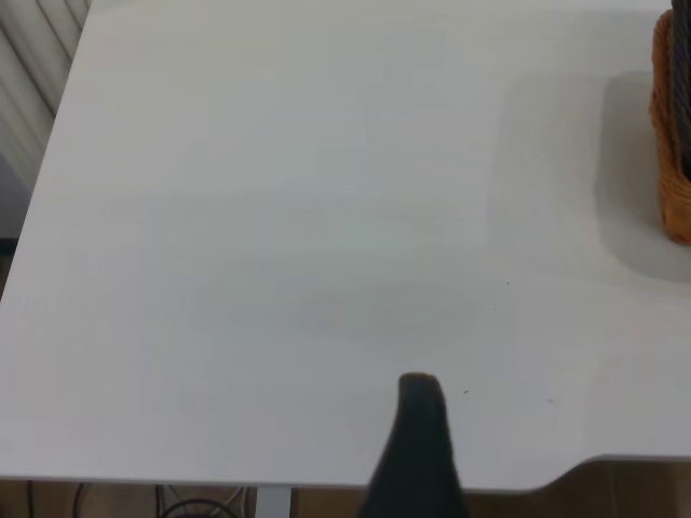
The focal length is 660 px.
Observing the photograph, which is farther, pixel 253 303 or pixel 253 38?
pixel 253 38

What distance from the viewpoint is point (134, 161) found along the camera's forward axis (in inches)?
22.84

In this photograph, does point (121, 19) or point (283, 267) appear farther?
point (121, 19)

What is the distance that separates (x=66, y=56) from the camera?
699 mm

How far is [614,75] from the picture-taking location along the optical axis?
0.613 meters

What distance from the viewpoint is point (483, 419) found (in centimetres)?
47.6

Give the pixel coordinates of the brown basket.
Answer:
(676, 183)

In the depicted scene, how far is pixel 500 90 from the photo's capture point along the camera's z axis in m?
0.608

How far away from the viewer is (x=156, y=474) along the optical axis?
463mm

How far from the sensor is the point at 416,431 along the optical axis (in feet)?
0.335

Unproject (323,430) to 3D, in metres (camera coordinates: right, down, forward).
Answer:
(-0.021, 0.117, 0.474)

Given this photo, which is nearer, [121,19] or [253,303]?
[253,303]

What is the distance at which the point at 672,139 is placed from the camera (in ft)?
1.574

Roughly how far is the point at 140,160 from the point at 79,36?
8.22 inches

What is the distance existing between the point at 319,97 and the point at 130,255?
0.723ft

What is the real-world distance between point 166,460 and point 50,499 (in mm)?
1059

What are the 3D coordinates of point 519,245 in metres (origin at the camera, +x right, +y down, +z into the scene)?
(0.135, -0.017, 0.537)

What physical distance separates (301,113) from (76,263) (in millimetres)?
232
